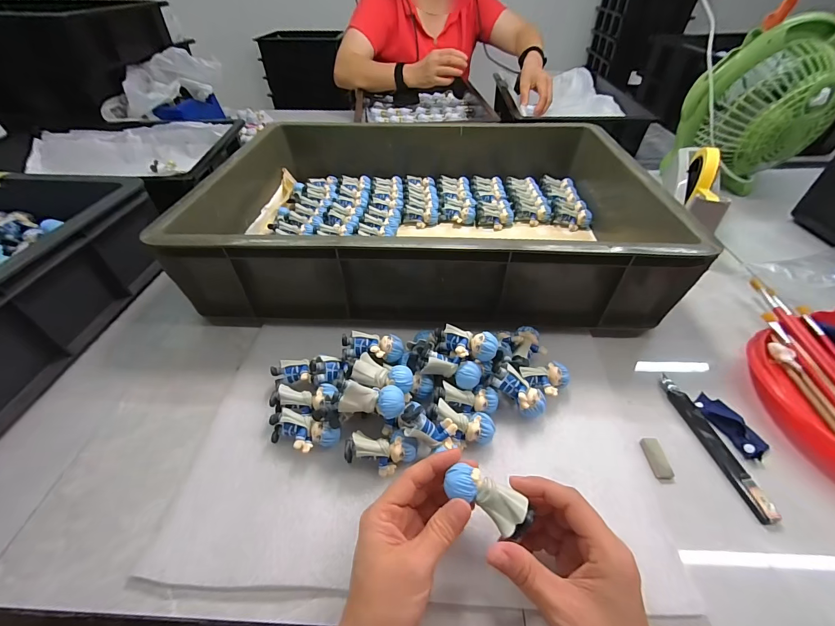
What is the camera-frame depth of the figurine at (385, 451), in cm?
31.0
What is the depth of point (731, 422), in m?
0.331
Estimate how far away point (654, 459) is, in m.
0.317
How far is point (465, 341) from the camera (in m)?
0.336
